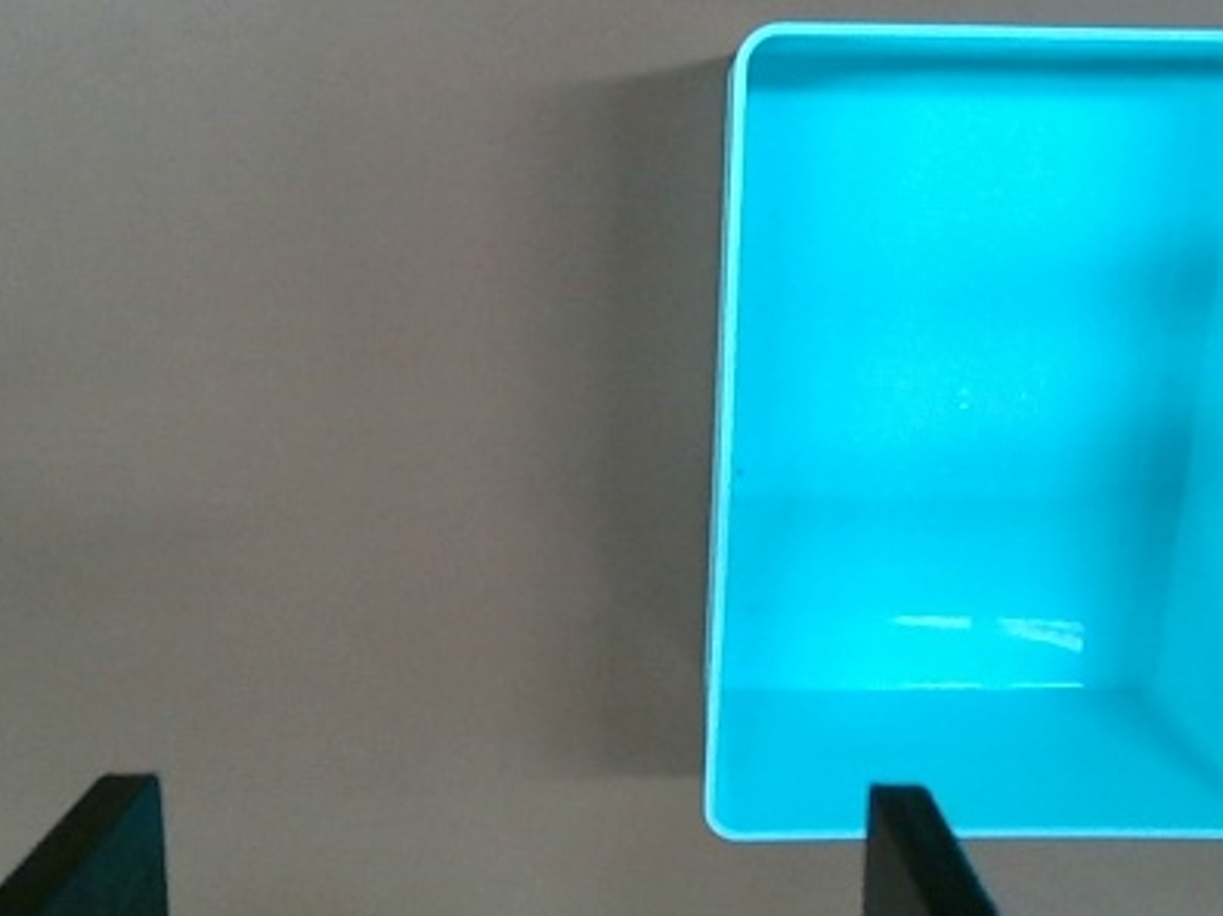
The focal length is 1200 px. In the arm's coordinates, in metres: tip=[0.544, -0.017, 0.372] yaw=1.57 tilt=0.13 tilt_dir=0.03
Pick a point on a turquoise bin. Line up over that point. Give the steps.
Turquoise bin: pixel (1054, 276)
Going straight down, the gripper lands at: (568, 303)
Error right in the picture ≈ 0.213 m
Error up in the picture ≈ 0.010 m
Picture right, in the arm's axes = (cos(yaw), sin(yaw)) = (cos(1.57), sin(1.57)) = (0.001, 1.000)
Picture up, in the arm's axes = (-sin(yaw), cos(yaw)) = (-1.000, 0.001)
Move = error right · picture right + error up · picture up = 0.213 · (0.001, 1.000) + 0.010 · (-1.000, 0.001) = (-0.010, 0.213) m
Goal = tip + move = (0.544, -0.017) + (-0.010, 0.213) = (0.534, 0.196) m
Length of the move = √((-0.010)² + 0.213²) = 0.213 m
Lined up to begin with (within 0.02 m)? 0.213 ≥ 0.02, so no
